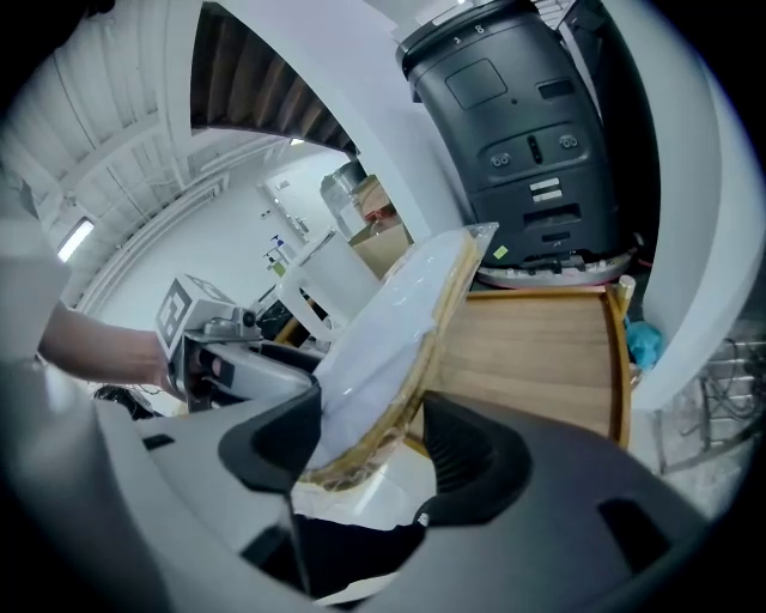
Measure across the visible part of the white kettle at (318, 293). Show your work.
True span ≈ 16.5 cm
Endpoints: (296, 317), (357, 255)
Span in the image = √((357 − 296)² + (317 − 255)²) = 87 px
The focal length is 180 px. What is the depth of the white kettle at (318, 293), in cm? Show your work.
Depth = focal length × true span / span in the image = 180 × 16.5 / 87 = 34.1 cm
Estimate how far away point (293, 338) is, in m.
0.51
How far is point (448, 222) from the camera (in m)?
0.75
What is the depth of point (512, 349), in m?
0.22
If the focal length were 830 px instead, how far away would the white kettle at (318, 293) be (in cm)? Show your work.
Depth = focal length × true span / span in the image = 830 × 16.5 / 87 = 157.4 cm
